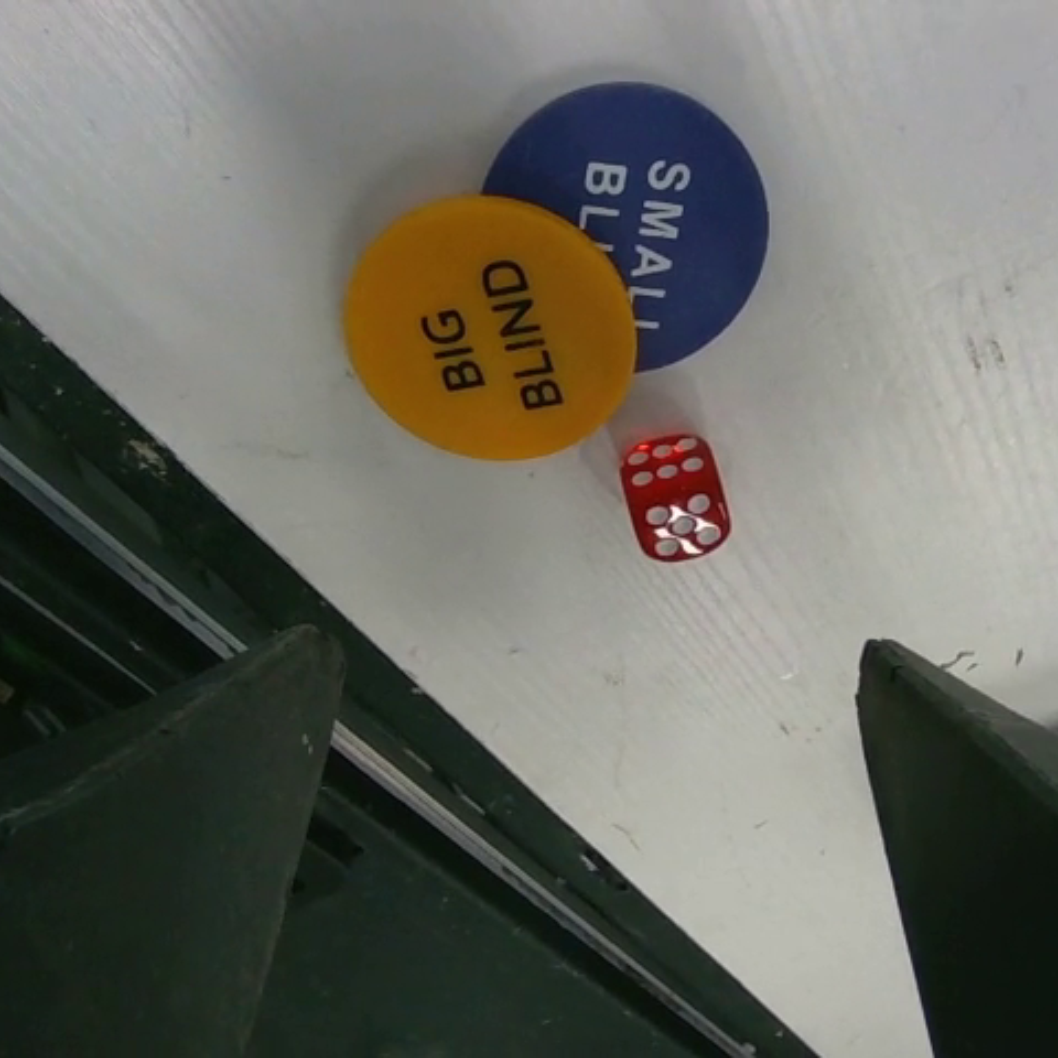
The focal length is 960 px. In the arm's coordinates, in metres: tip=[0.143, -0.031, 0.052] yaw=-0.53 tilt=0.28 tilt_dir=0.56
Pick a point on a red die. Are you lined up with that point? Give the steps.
Red die: at (673, 479)
Spot straight below the gripper: (570, 484)
Offset right in the image ≈ 0.017 m
Offset up in the image ≈ 0.008 m
Image right, in the arm's axes = (cos(yaw), sin(yaw)) = (cos(-0.53), sin(-0.53)) = (0.863, -0.506)
Image up, in the arm's axes = (-sin(yaw), cos(yaw)) = (0.506, 0.863)
Move = offset right × image right + offset up × image up = 0.017 × (0.863, -0.506) + 0.008 × (0.506, 0.863) = (0.019, -0.002) m
Target = tip + move = (0.143, -0.031) + (0.019, -0.002) = (0.162, -0.033) m
Distance to move = √(0.019² + (-0.002)²) = 0.019 m
Lined up (within 0.02 m)? 0.019 < 0.02, so yes
